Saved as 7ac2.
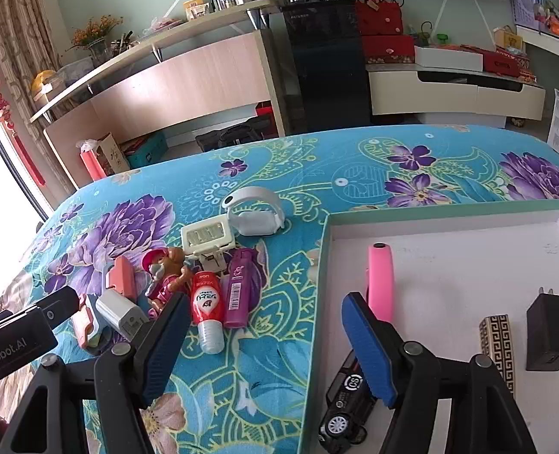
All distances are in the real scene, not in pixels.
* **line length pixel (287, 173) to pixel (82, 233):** 344 millimetres
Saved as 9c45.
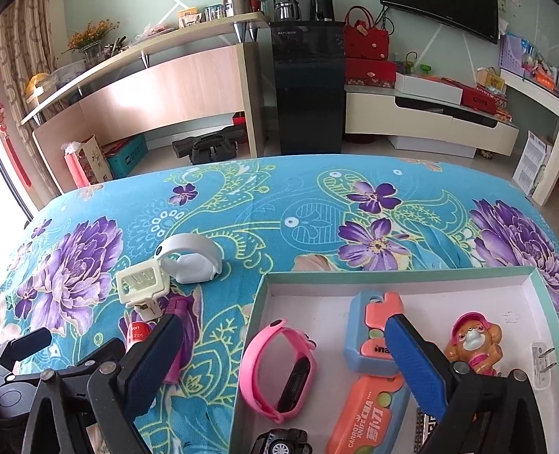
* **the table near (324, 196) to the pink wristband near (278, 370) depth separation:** 132 millimetres
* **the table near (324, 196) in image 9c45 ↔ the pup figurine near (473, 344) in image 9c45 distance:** 222 millimetres
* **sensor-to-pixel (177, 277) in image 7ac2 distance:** 220 millimetres
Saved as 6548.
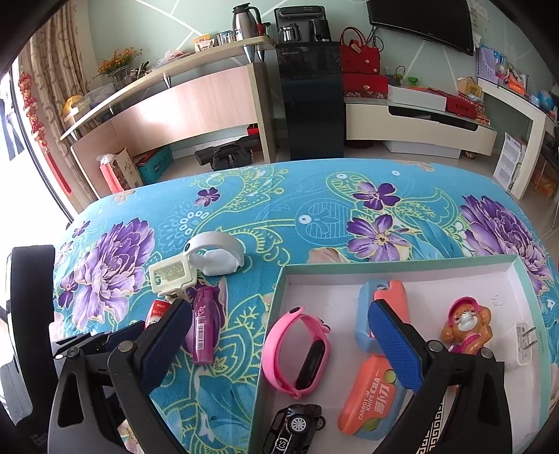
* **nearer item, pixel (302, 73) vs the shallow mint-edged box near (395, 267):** The shallow mint-edged box near (395, 267)
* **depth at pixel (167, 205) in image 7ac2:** 344 millimetres
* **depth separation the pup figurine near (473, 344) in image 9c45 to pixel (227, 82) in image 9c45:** 1016 millimetres
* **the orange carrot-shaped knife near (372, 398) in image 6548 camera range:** 104 millimetres
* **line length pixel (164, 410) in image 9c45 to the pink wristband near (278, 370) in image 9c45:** 98 millimetres
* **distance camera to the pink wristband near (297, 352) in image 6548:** 156 millimetres
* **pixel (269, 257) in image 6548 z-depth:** 231 millimetres
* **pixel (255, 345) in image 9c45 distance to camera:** 134 millimetres
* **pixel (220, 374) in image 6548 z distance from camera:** 152 millimetres
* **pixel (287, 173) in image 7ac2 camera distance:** 331 millimetres
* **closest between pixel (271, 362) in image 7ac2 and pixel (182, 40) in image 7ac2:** Pixel (271, 362) in image 7ac2
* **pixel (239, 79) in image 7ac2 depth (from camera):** 1231 millimetres
